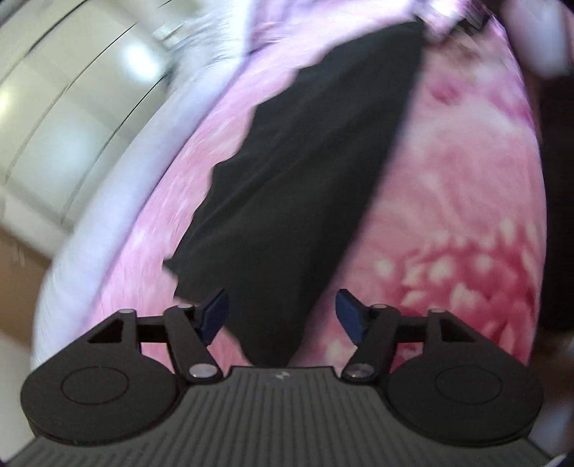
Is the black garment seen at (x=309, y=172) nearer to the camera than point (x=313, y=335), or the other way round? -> point (x=313, y=335)
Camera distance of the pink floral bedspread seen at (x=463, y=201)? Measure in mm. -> 178 millimetres
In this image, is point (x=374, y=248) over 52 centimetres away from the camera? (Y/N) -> N
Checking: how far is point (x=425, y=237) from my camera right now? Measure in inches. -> 7.4 inches
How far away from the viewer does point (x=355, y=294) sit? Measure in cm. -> 20.1 centimetres
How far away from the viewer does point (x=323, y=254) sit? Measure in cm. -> 23.1 centimetres
